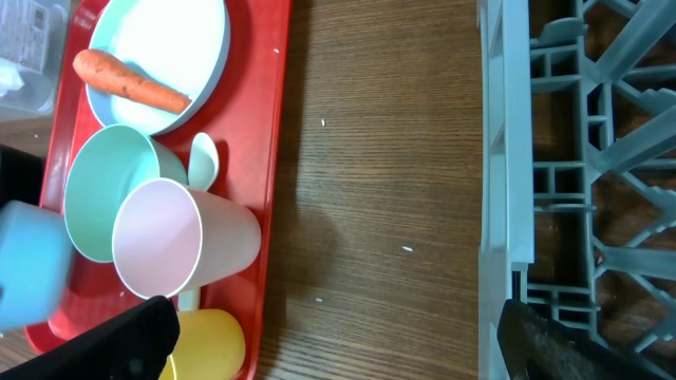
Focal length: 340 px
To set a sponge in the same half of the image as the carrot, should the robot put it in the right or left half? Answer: left
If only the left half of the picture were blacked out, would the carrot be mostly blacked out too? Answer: yes
